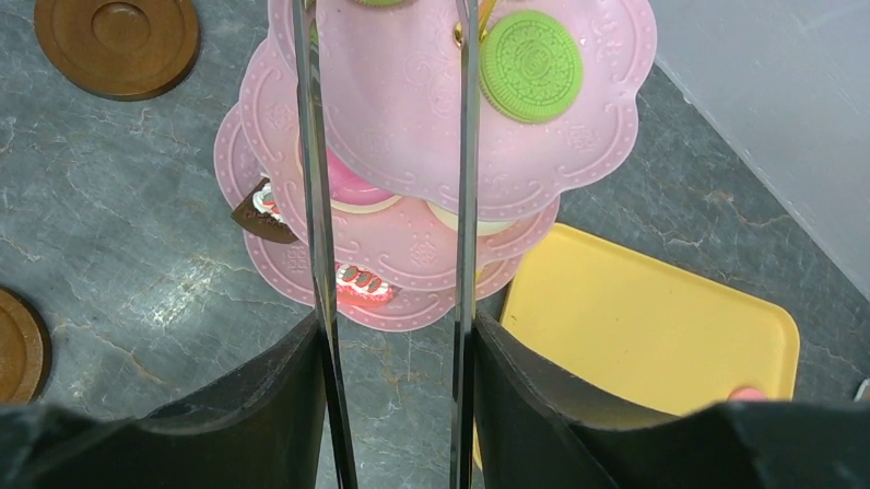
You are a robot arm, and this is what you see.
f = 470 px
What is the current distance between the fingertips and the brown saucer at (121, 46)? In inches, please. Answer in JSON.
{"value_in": 13.5}

